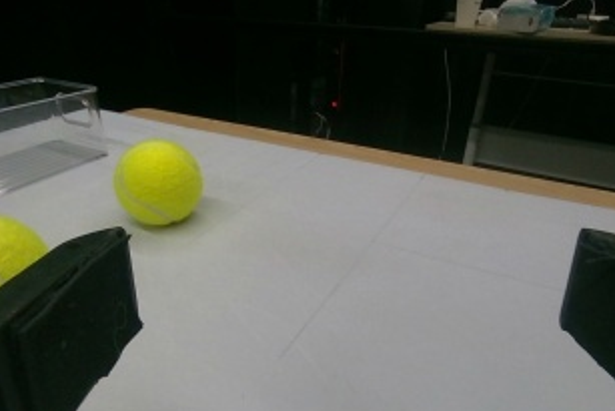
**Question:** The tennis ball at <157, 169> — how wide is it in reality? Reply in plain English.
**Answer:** A gripper closing on the tennis ball at <157, 169> needs an opening of about 6.1 centimeters.

